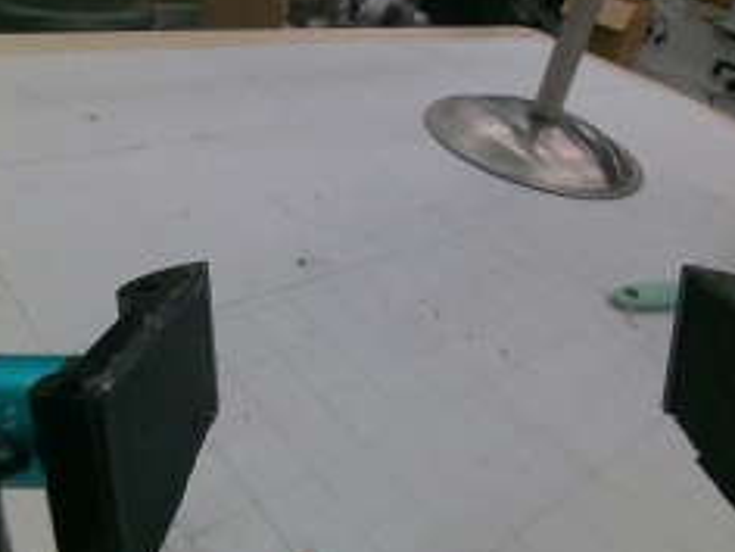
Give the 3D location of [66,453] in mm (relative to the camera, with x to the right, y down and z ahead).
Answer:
(-30, 18, 68)

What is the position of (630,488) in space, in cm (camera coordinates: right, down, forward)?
(8.5, 6.8, 21.6)

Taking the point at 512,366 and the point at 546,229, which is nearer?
the point at 512,366

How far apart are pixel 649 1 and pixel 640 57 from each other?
0.566 m

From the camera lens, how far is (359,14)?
2.465 m

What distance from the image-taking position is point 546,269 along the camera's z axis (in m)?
0.318

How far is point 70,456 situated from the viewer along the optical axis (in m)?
0.068

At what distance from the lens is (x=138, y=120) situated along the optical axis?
36.1 centimetres

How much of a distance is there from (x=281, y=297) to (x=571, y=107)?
1.196ft

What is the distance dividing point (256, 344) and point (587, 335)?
0.452ft

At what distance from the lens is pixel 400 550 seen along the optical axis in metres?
0.182

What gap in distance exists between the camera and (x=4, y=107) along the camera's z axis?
1.116ft

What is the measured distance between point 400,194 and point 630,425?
0.540 feet

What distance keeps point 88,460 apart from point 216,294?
0.621 ft

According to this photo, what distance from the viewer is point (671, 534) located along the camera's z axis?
0.204m

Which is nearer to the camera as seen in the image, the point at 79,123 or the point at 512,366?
the point at 512,366

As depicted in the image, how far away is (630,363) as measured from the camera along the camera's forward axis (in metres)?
0.271

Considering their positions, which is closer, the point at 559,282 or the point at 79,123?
the point at 559,282

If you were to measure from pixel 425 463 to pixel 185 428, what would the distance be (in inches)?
5.29

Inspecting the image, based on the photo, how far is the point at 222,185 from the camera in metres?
0.321

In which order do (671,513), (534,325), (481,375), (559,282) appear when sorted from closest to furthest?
1. (671,513)
2. (481,375)
3. (534,325)
4. (559,282)

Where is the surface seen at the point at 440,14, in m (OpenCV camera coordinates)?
(0.325, -1.160, 2.983)

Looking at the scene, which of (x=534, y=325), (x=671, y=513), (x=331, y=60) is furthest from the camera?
(x=331, y=60)
